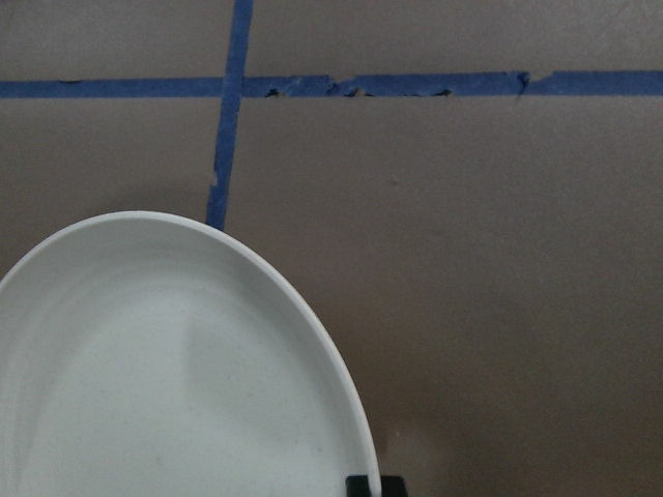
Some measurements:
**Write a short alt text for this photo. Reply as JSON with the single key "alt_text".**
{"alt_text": "A pale round dish held at its rim by a dark gripper, above a brown surface marked with strips of blue tape."}

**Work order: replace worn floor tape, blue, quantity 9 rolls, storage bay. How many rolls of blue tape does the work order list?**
9 rolls

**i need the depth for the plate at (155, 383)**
Around 212 mm

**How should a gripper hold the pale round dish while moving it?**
Firmly by the rim, kept level

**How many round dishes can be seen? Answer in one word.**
One

